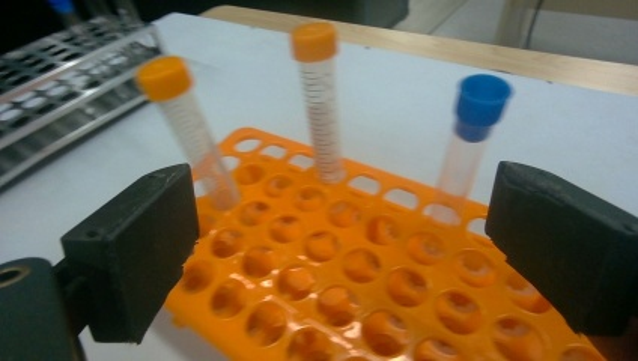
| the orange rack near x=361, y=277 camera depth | 6.0 inches |
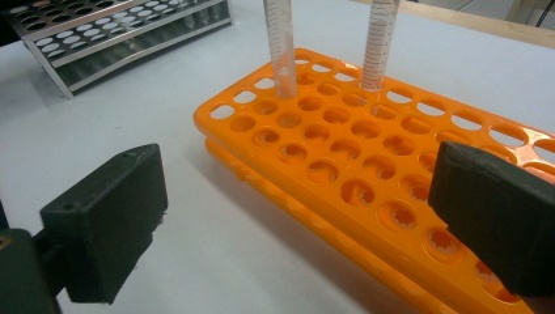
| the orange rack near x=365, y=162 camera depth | 6.5 inches |
